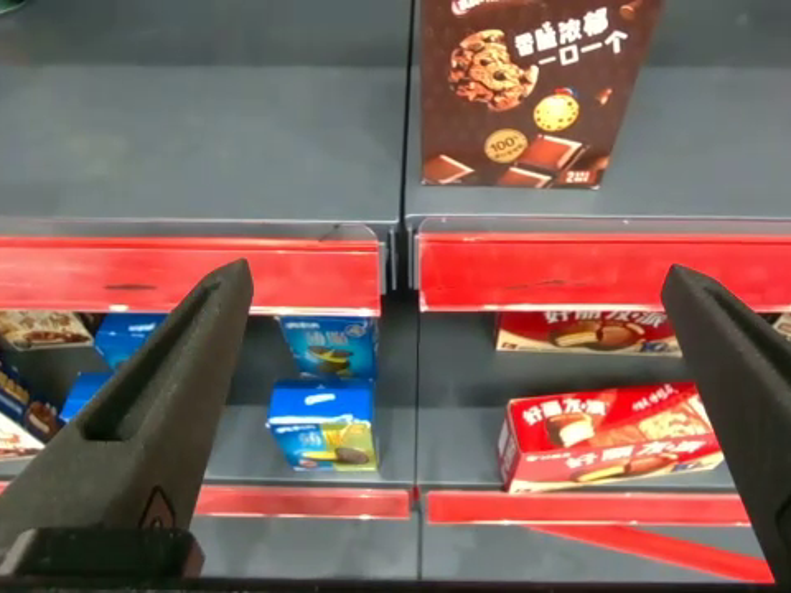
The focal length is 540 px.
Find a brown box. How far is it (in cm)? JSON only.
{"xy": [529, 60], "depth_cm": 22.1}
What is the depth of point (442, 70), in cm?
22.6
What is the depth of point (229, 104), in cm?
32.6
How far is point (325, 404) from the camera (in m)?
0.499
